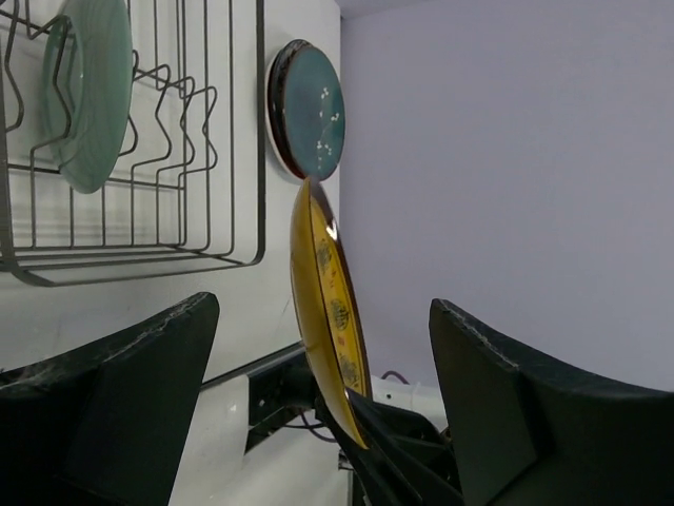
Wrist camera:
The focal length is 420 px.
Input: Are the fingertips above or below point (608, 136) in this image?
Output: Below.
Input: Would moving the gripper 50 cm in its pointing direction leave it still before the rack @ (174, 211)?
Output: No.
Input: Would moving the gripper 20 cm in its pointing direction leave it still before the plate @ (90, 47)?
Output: No.
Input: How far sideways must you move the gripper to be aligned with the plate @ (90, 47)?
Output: Left: 14.5 cm.
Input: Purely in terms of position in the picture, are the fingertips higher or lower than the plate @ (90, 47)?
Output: Lower.
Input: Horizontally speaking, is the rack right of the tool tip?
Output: No.
